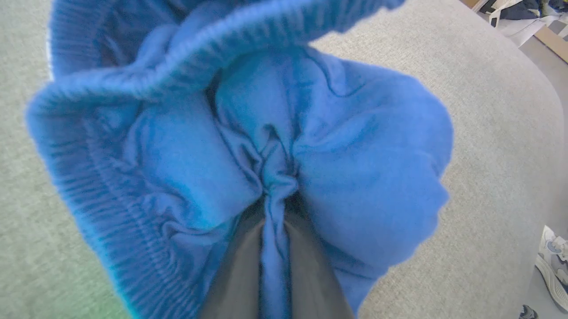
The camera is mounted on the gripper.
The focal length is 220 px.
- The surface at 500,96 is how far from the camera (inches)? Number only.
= 8.8
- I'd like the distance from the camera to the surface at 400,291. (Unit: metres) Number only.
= 0.115
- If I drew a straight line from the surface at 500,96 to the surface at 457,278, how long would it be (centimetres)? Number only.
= 21.7
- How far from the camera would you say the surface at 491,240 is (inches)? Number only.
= 5.7
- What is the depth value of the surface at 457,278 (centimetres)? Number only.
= 12.8
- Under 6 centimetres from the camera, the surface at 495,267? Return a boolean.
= false
